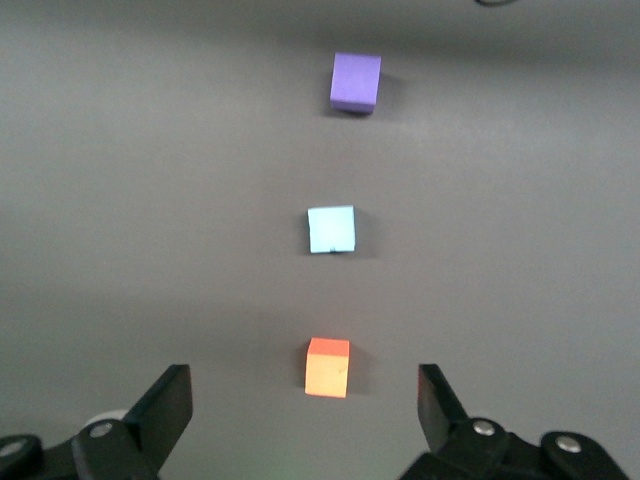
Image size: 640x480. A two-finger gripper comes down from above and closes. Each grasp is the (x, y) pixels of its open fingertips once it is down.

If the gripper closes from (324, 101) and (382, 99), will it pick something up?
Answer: Yes

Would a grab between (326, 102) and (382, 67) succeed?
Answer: Yes

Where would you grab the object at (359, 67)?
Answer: [[326, 83], [384, 88]]

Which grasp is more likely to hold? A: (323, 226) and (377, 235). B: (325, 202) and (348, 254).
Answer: B

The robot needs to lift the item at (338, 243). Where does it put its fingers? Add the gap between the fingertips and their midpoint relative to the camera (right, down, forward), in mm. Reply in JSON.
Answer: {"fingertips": [[305, 230], [360, 226]], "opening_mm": 84, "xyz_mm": [15, -19, 584]}

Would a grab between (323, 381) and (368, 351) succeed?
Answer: No

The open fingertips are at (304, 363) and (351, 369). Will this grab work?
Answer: Yes

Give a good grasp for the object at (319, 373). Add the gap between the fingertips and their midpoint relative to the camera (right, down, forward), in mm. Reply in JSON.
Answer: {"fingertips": [[302, 363], [354, 368]], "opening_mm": 79, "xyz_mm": [9, 188, 584]}

